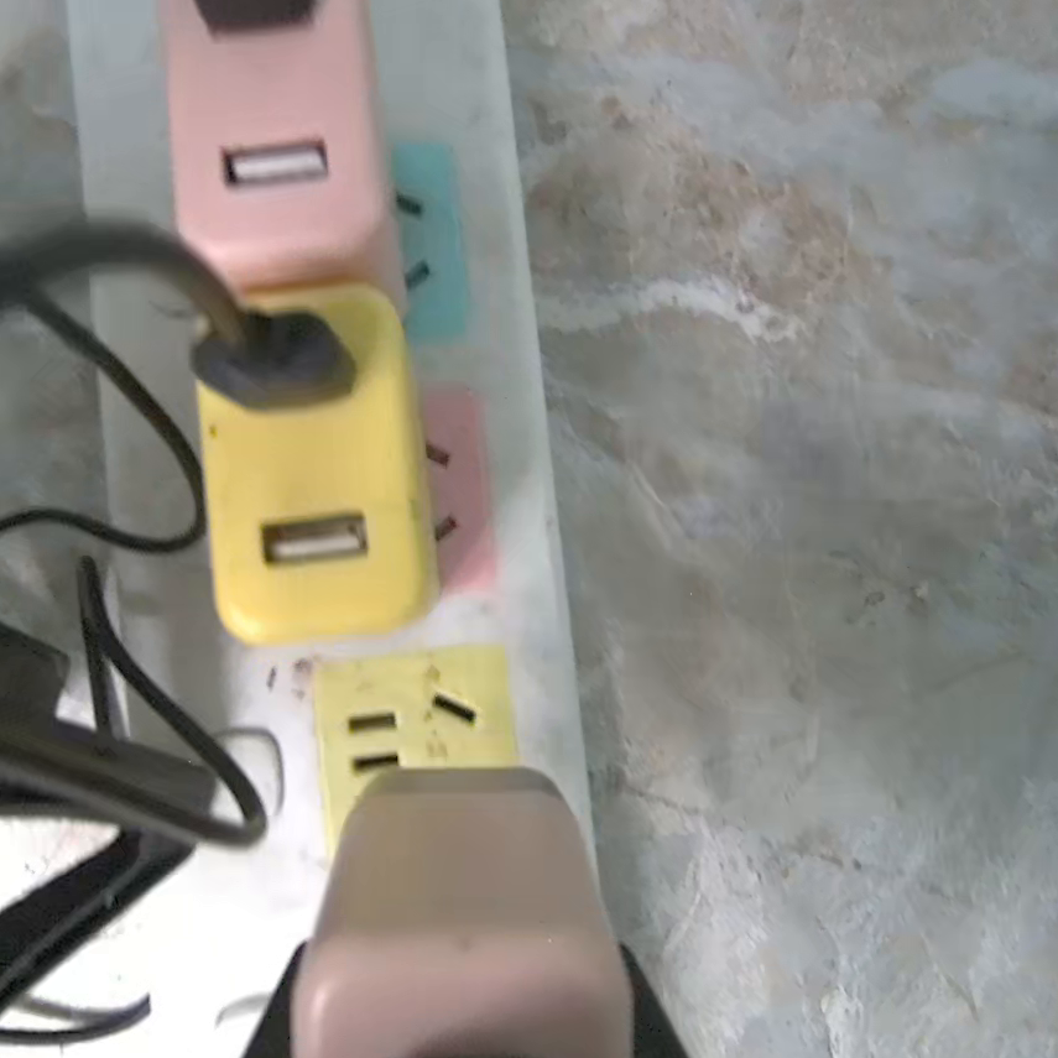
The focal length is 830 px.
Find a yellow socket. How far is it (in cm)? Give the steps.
Position in the image: (415, 713)
Opposite edges: (318, 760), (515, 736)
Apparent size = √((515 - 318)² + (760 - 736)²) = 198 px
Real size ≈ 3.4 cm
Distance from the camera = focal length × real size / apparent size = 830 × 3.4 / 198 = 14.3 cm
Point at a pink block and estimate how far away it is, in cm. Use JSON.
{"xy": [274, 146], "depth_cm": 10.0}
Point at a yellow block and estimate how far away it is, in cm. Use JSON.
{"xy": [318, 468], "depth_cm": 9.8}
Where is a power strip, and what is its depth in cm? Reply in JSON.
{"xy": [444, 72], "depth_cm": 15.2}
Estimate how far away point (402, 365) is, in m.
0.102
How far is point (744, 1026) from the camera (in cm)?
17.3
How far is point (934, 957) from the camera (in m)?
0.175
